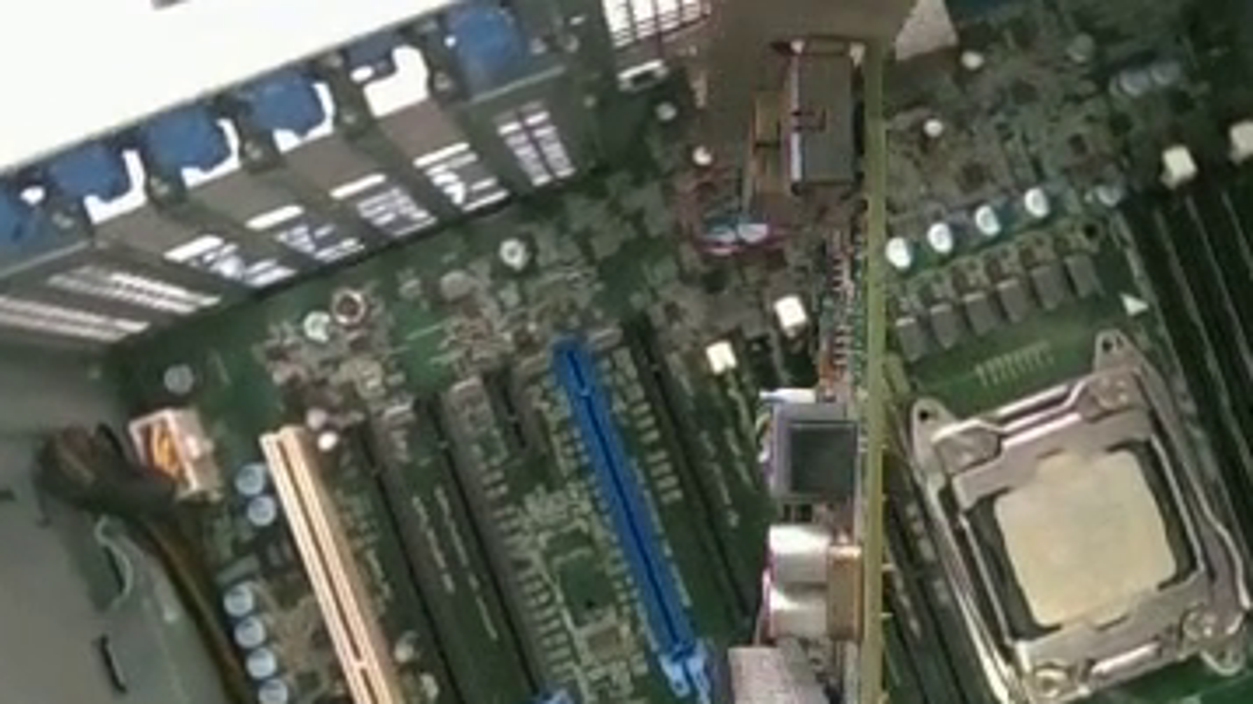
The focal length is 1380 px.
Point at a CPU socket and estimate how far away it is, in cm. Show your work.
Position in the image: (1090, 562)
Endpoints: (1024, 402), (1137, 673)
Size in the image = √((1137 - 1024)² + (673 - 402)²) = 294 px
Actual size ≈ 8.2 cm
Depth = focal length · actual size / size in the image = 1380 · 8.2 / 294 = 38.5 cm
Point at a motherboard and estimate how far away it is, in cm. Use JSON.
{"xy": [474, 474], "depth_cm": 38.6}
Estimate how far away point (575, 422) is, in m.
0.380
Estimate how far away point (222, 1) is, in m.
0.237
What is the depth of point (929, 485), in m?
0.387
